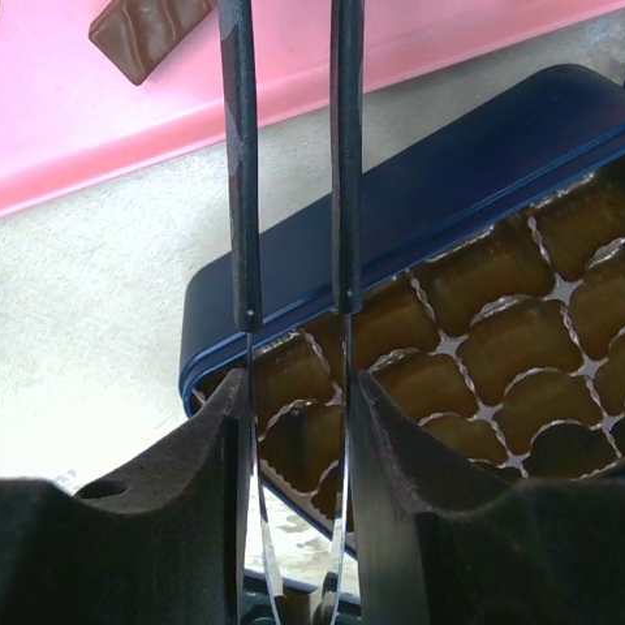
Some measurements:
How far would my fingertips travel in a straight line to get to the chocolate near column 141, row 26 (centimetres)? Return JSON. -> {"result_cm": 10.8}
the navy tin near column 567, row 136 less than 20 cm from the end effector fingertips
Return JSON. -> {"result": true}
